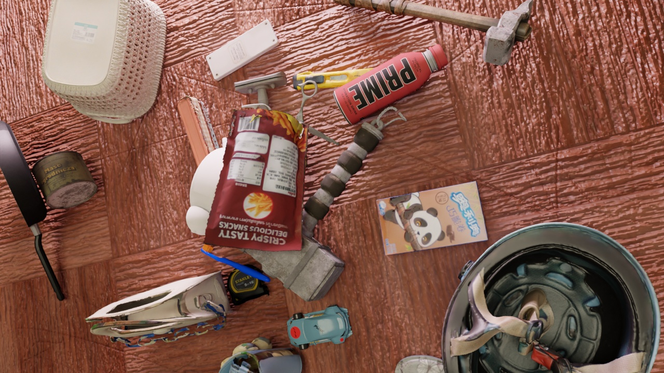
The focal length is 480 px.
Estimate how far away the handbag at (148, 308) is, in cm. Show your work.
Opposite edges: (90, 331), (228, 297)
Physical size across the line of sight ≈ 22.0 cm
Apparent size = sqrt((228 - 90)^2 + (331 - 297)^2) = 142 px
Distance from the camera = focal length * physical size / apparent size = 480 * 22.0 / 142 = 74.4 cm
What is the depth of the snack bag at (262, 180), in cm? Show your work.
Opposite edges: (255, 108), (255, 250)
Physical size across the line of sight ≈ 20.7 cm
Apparent size = 250 - 108 = 142 px
Distance from the camera = focal length * physical size / apparent size = 480 * 20.7 / 142 = 70.0 cm
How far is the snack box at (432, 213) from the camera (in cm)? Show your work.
Opposite edges: (380, 229), (482, 210)
Physical size across the line of sight ≈ 15.5 cm
Apparent size = sqrt((482 - 380)^2 + (229 - 210)^2) = 104 px
Distance from the camera = focal length * physical size / apparent size = 480 * 15.5 / 104 = 71.5 cm
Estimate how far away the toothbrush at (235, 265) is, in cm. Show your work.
Opposite edges: (202, 247), (268, 281)
Physical size across the line of sight ≈ 12.3 cm
Apparent size = sqrt((268 - 202)^2 + (281 - 247)^2) = 74 px
Distance from the camera = focal length * physical size / apparent size = 480 * 12.3 / 74 = 79.8 cm
